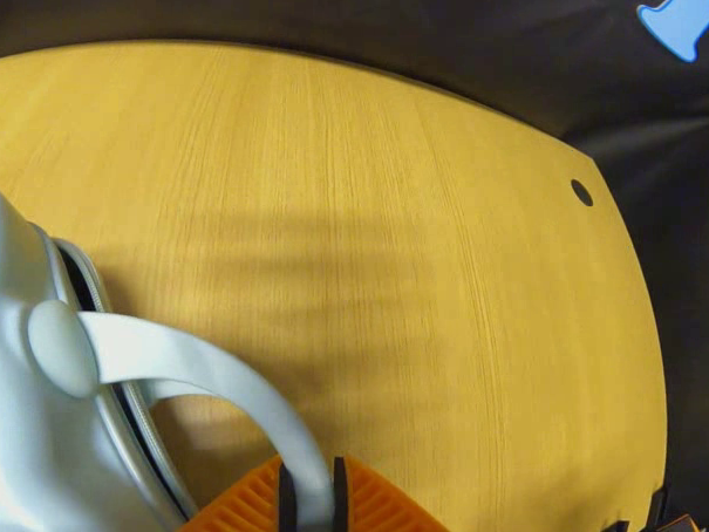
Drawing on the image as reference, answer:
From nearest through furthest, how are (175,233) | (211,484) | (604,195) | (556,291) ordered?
(211,484) → (175,233) → (556,291) → (604,195)

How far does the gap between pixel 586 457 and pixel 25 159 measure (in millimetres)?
709

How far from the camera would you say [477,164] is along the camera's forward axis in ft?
1.526

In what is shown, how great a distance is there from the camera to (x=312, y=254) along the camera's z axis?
309 mm

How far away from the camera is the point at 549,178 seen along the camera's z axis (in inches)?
21.16

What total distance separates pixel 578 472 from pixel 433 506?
218 millimetres

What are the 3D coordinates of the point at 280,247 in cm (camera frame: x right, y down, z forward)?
(-6.0, -1.8, 30.1)

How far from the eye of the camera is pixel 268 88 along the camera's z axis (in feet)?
1.278

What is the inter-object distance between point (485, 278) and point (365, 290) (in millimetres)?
143

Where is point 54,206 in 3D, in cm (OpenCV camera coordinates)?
(-24.7, -6.8, 23.8)

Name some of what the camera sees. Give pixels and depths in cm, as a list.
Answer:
- wooden tabletop (395, 274): 33.1 cm

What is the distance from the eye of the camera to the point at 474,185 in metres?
0.438

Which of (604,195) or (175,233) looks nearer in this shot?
(175,233)

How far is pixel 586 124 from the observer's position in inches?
21.81

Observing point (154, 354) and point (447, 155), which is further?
point (447, 155)

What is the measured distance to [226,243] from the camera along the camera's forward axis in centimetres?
28.5

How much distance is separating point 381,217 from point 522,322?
0.636ft

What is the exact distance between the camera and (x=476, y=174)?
0.453m
